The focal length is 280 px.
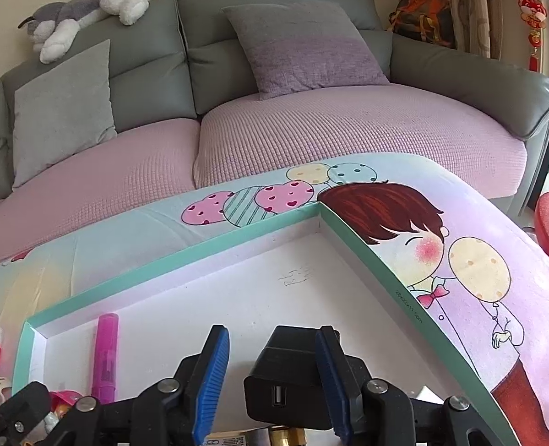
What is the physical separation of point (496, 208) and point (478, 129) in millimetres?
369

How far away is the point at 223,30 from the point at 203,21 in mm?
84

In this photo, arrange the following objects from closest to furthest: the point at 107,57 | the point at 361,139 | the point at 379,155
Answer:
the point at 379,155
the point at 361,139
the point at 107,57

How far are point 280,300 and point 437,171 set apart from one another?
27.1 cm

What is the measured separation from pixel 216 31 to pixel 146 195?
0.726 meters

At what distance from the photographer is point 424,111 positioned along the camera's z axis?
1.741 feet

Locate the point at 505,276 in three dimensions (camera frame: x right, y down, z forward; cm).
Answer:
(18.8, 3.6, 16.8)

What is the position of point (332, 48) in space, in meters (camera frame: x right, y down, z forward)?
(0.167, -0.517, 0.699)

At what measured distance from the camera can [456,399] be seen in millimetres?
60

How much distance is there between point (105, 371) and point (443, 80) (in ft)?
3.306

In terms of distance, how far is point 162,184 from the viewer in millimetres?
427

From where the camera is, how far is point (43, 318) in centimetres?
17.4

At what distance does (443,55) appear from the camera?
28.04 inches

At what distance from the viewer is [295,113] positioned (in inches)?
21.17

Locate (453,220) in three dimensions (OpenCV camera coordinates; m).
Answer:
(0.169, -0.007, 0.228)

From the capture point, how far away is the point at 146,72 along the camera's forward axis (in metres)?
0.766

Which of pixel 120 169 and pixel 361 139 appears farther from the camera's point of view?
pixel 120 169

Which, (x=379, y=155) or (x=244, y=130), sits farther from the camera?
(x=244, y=130)

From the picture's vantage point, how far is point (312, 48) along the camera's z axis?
689mm

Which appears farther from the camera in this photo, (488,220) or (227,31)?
(227,31)

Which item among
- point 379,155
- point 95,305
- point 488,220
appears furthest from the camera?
point 379,155

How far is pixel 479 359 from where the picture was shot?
12.7 centimetres

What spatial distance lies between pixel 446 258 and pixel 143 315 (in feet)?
0.807
